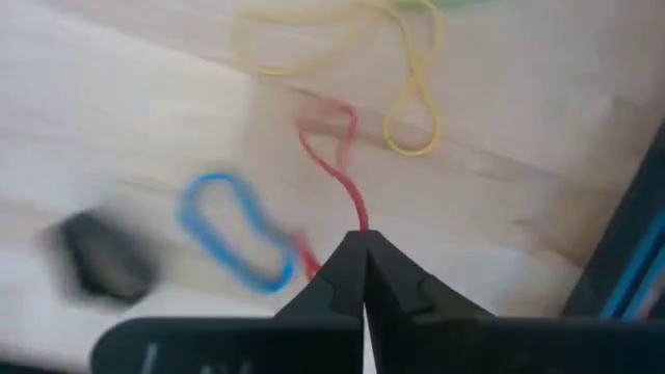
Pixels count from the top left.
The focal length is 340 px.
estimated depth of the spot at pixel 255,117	17cm
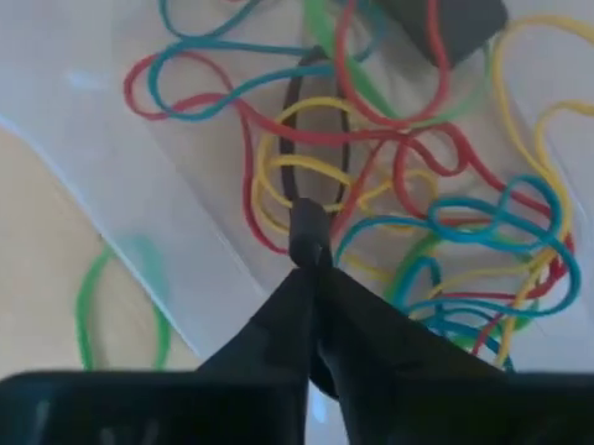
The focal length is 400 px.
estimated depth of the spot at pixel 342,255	15cm
